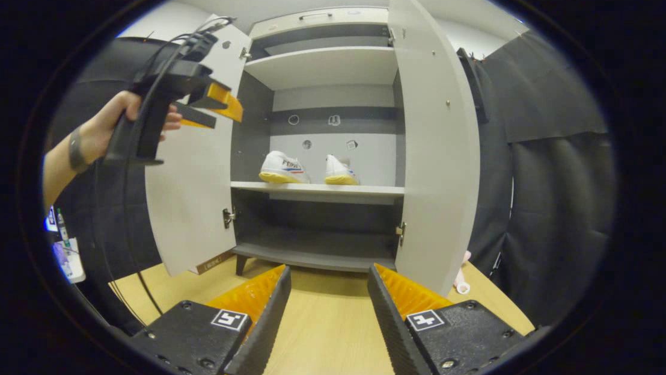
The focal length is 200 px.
what depth is the shelf @ (317,189) at
In centimetres, please. Format: JSON
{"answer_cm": 44.7}

How far away does pixel (305,78) sit from the point where this was shot? In centimetres, please. Format: JSON
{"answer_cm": 62.1}

What's the depth of pixel (183,143) in this frame? In centimetres, please. Format: JSON
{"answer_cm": 32.4}

